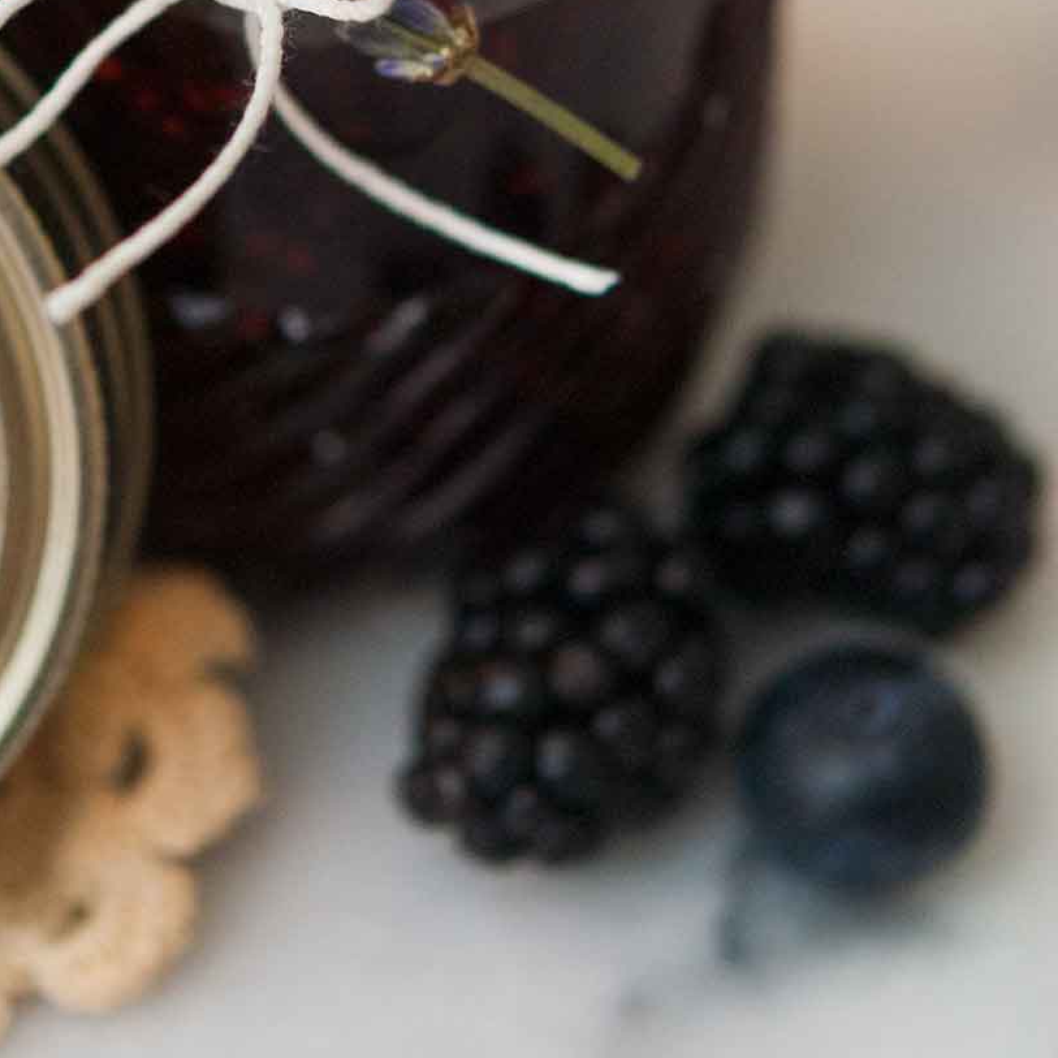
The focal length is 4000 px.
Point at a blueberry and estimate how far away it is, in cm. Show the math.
Pixel: (863, 769)
Edges: (758, 694), (966, 843)
Apparent size = sqrt((966 - 758)^2 + (843 - 694)^2) = 256 px
Real size: about 1.8 cm
Depth = focal length * real size / apparent size = 4000 * 1.8 / 256 = 28.1 cm
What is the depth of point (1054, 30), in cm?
34.6
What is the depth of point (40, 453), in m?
0.269
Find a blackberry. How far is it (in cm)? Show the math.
Pixel: (566, 691)
Edges: (469, 850), (664, 538)
Apparent size = sqrt((664 - 469)^2 + (850 - 538)^2) = 368 px
Real size: about 2.6 cm
Depth = focal length * real size / apparent size = 4000 * 2.6 / 368 = 28.3 cm
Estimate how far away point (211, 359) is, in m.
0.286
